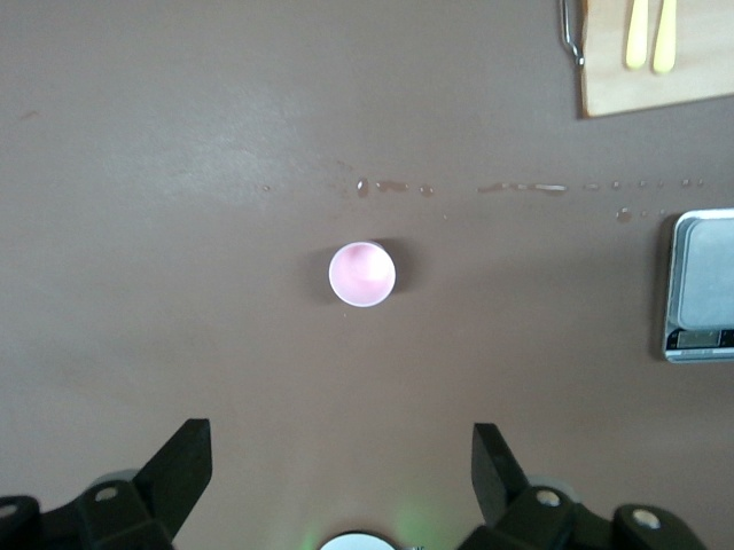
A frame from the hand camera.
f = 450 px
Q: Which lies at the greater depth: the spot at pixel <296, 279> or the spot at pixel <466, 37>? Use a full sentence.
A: Of the pair the spot at pixel <296, 279> and the spot at pixel <466, 37>, the one farther out is the spot at pixel <296, 279>.
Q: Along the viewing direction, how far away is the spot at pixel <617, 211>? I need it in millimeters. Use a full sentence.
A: The spot at pixel <617, 211> has a depth from the camera of 573 mm.
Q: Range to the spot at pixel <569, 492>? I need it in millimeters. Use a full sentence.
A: The spot at pixel <569, 492> lies at roughly 674 mm from the camera.
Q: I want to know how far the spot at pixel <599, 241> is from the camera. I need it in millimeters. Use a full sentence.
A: The camera sees the spot at pixel <599, 241> at a depth of 583 mm.
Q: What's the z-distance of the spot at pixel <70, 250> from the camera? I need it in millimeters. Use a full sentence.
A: Looking through the camera, the spot at pixel <70, 250> is about 614 mm away.
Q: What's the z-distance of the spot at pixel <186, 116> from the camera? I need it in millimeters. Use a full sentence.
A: The spot at pixel <186, 116> appears at a camera distance of 566 mm.
